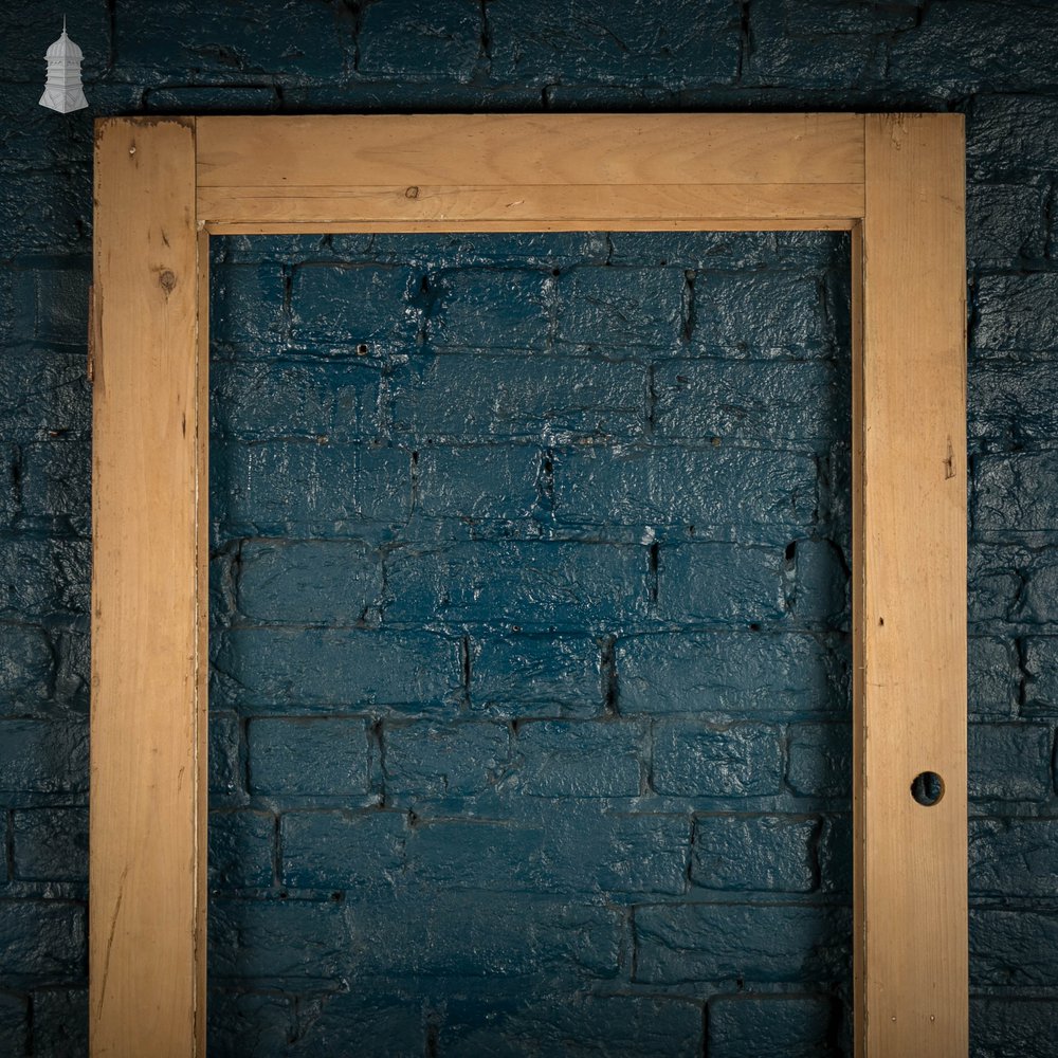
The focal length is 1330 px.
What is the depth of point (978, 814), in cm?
119.9
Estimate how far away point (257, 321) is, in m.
1.20
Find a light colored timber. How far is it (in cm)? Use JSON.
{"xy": [536, 151], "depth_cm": 116.8}
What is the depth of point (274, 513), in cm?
120.3
